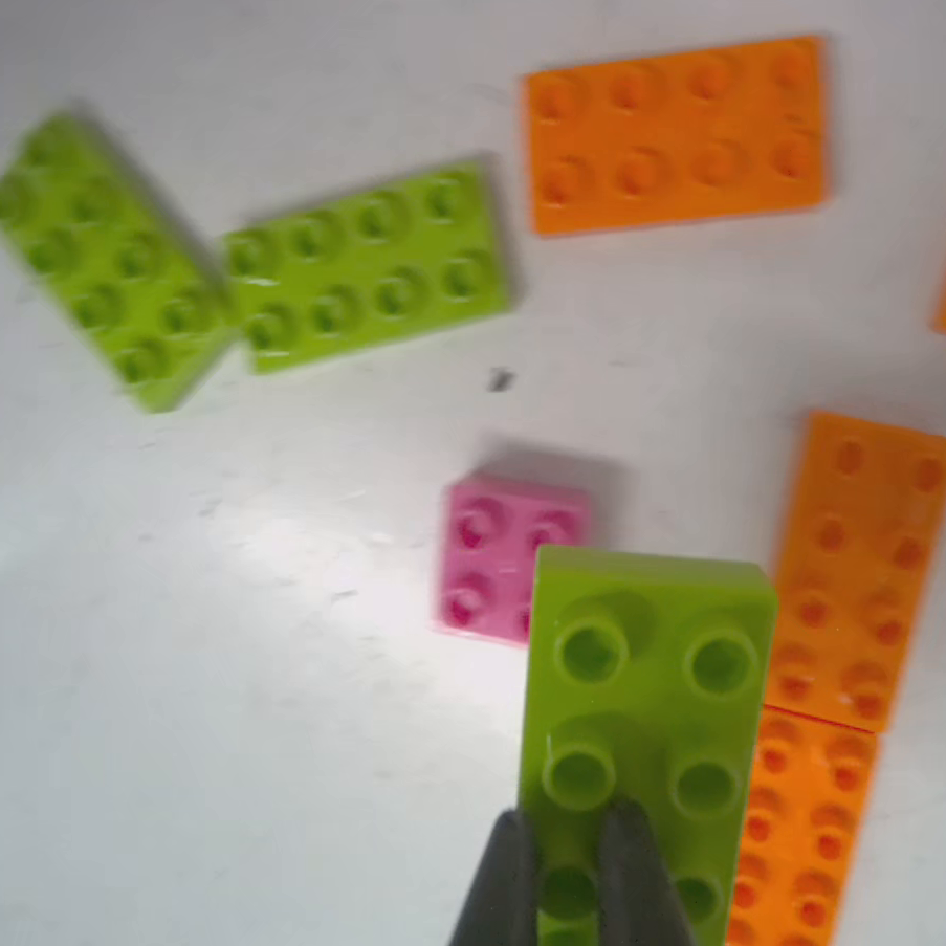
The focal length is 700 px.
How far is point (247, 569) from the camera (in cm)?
17.8
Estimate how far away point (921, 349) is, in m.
0.150
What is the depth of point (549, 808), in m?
0.090
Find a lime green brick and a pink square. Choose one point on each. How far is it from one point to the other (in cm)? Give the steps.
Lime green brick: at (379, 267), depth ≈ 15.7 cm
Pink square: at (505, 517), depth ≈ 15.2 cm
Gap across the image ≈ 5.8 cm
Depth gap = 15.7 − 15.2 = 0.5 cm
Distance = √(gap across the image² + depth gap²) = √(5.8² + 0.5²) = 5.8 cm
